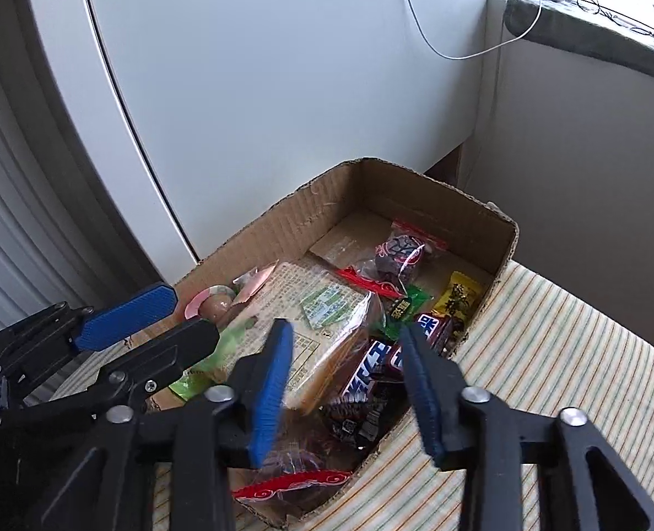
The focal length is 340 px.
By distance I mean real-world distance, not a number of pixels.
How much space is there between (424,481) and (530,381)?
0.11m

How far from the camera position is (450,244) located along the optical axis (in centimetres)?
28.9

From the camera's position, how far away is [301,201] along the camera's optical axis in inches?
11.22

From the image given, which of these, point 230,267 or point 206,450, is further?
point 230,267

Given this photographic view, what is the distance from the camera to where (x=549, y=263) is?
2.249 feet

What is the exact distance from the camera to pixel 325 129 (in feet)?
1.20

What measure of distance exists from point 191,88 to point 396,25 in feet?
0.90

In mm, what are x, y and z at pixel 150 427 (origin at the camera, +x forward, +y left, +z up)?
(71, 45, -42)

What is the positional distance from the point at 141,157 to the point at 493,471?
0.28 m

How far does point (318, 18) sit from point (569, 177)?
0.56 metres

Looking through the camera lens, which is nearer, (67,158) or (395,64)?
(67,158)

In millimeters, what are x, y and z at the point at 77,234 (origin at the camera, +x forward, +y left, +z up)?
(333, 306, 33)

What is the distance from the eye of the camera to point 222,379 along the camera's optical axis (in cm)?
20.8

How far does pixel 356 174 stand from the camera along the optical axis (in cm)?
31.2

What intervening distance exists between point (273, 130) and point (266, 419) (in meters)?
0.29

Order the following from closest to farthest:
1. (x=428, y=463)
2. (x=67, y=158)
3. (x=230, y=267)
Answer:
(x=428, y=463), (x=230, y=267), (x=67, y=158)

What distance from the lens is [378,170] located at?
0.984 ft

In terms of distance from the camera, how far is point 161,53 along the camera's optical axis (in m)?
0.20

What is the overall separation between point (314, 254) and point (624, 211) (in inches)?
23.94

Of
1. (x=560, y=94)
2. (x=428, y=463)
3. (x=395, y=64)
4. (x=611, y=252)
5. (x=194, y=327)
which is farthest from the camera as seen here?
(x=611, y=252)

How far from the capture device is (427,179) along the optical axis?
267mm

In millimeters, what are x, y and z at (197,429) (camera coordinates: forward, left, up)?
(67, 29, -37)

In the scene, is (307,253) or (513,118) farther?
(513,118)
